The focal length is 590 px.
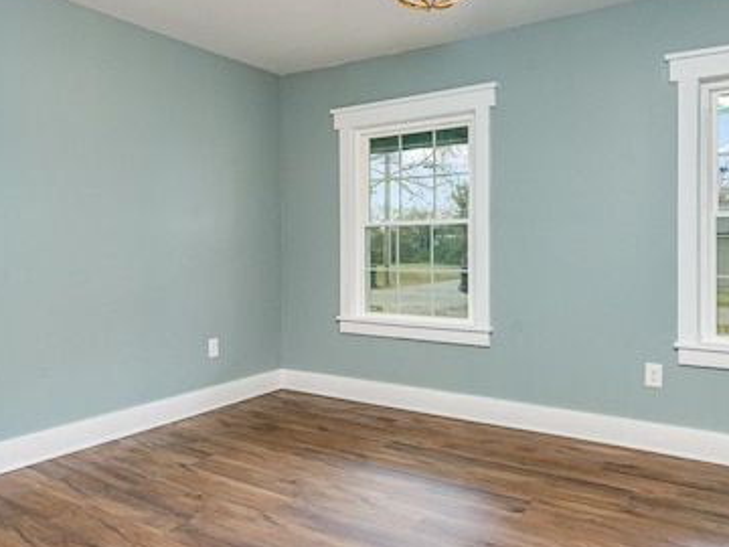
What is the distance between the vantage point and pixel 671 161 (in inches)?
126

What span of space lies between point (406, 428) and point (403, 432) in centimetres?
8

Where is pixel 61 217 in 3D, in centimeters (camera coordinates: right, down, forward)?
(-167, -31, 317)

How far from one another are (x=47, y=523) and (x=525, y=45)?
3.54m

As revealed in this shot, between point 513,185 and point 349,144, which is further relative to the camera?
point 349,144

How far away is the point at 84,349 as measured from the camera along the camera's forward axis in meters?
3.31

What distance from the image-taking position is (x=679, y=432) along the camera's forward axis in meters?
3.24

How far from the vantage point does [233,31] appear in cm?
364

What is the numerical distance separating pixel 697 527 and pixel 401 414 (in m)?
1.91

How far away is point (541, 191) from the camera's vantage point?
11.8 ft

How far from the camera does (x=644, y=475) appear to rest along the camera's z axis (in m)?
2.98

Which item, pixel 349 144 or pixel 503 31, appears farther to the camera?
pixel 349 144

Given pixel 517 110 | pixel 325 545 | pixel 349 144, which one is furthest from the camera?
pixel 349 144

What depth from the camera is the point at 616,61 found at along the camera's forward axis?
3.32 m

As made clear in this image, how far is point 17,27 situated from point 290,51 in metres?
1.73

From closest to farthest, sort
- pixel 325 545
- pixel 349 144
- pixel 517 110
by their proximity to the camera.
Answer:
pixel 325 545 → pixel 517 110 → pixel 349 144

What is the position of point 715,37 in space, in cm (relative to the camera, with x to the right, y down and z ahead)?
(182, -123, 307)

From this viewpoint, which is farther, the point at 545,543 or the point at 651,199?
the point at 651,199

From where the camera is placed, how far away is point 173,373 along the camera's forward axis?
12.6 ft

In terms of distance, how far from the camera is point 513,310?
372cm

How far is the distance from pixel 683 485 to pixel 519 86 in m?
2.34

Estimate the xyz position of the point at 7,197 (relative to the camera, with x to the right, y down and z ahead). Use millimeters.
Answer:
(-1824, -390, 2916)

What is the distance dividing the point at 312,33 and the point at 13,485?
9.91ft
